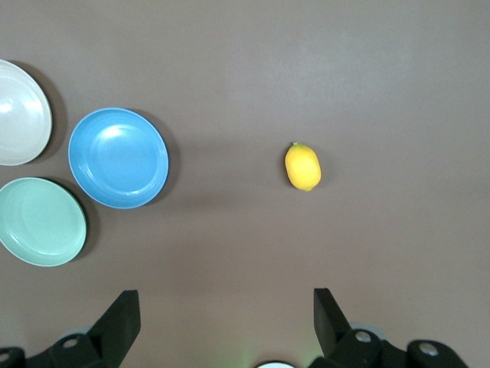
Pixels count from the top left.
jaw tip to the lemon distance: 390 mm
